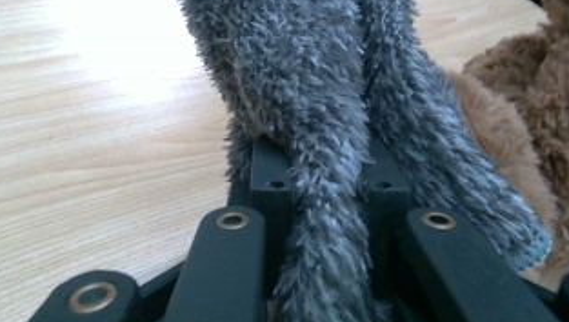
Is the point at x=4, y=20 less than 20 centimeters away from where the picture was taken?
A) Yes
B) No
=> B) No
